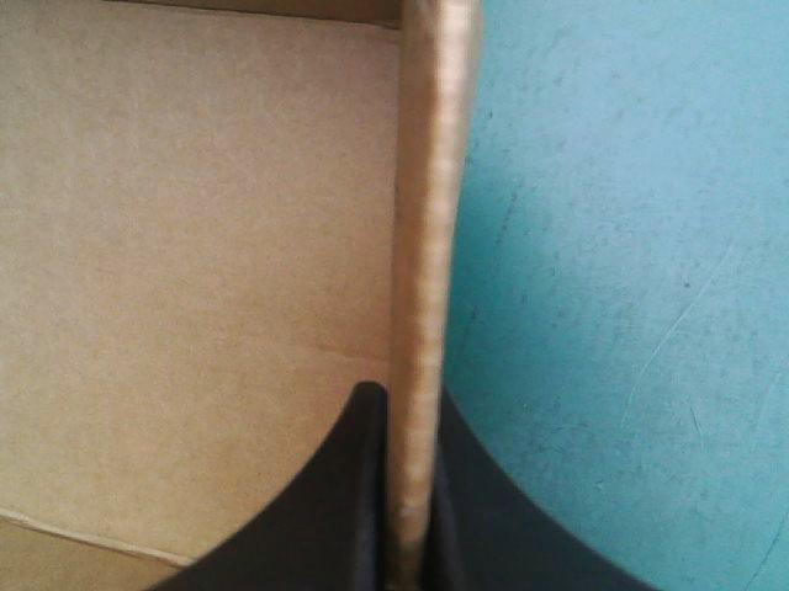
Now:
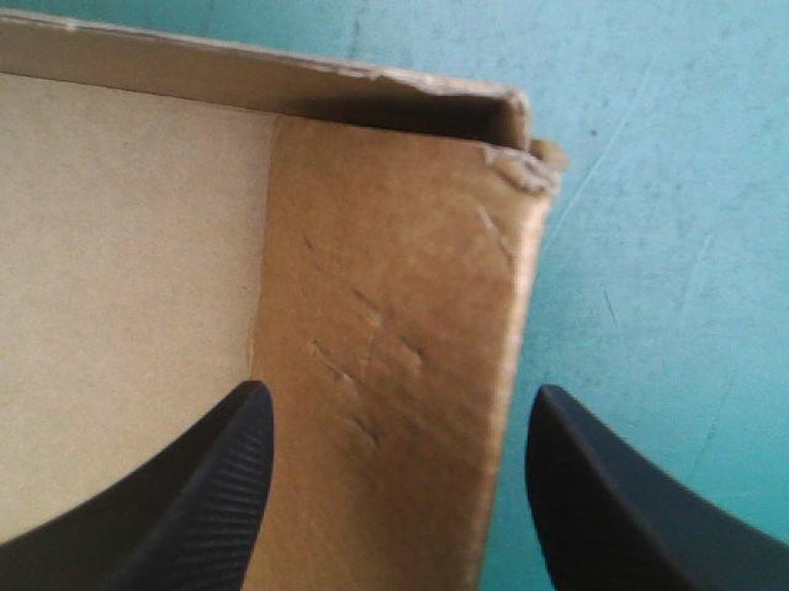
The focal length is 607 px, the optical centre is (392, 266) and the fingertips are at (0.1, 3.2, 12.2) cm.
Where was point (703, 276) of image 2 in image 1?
[772, 405]
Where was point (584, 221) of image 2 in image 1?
[677, 350]
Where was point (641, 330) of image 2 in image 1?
[719, 443]
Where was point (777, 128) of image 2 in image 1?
out of view
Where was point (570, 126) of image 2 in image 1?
[668, 279]
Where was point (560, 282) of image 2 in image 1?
[654, 395]
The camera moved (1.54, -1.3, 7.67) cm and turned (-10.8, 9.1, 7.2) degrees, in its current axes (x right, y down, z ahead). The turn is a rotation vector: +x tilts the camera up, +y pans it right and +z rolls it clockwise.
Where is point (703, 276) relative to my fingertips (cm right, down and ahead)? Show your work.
Match in image 1: (772, 405)
Lens distortion: small
Without the rotation = (772, 405) rotated by (10.8, -9.1, -7.2) degrees = (650, 244)
Shift in x = 650 − 703 = -53 px
Pixels from centre = 650 − 392 = 258 px
Depth = (focal length × move right − pixels from centre × move ahead) ÷ shift = (607 × 1.54 − 258 × 7.67) ÷ (-53) = (934.78 − 1978.86) ÷ (-53) = -1044.08 ÷ (-53) = 19.7 cm
Right of the camera = (x − centre x) × depth ÷ focal length = (703 − 392) × 19.7 ÷ 607 = 10.1 cm
Down from the camera = (y − centre y) × depth ÷ focal length = (276 − 266) × 19.7 ÷ 607 = 0.3 cm
From the fingertips = (right, down, depth) − fingertips = (10.1, 0.3, 19.7) − (0.1, 3.2, 12.2) = (10.0, -2.9, 7.5) cm
Between the fingers? no
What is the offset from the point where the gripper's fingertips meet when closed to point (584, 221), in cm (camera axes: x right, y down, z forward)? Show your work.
Match in image 1: (677, 350)
Lens distortion: small, but there's too little parallax to triangulate reliably
Depth ≈ 19.0 cm
Right of the camera = (x − centre x) × depth ÷ focal length = (584 − 392) × 19.0 ÷ 607 = 6.0 cm
Down from the camera = (y − centre y) × depth ÷ focal length = (221 − 266) × 19.0 ÷ 607 = -1.4 cm
From the fingertips = (right, down, depth) − fingertips = (6.0, -1.4, 19.0) − (0.1, 3.2, 12.2) = (5.9, -4.6, 6.8) cm
Between the fingers? no
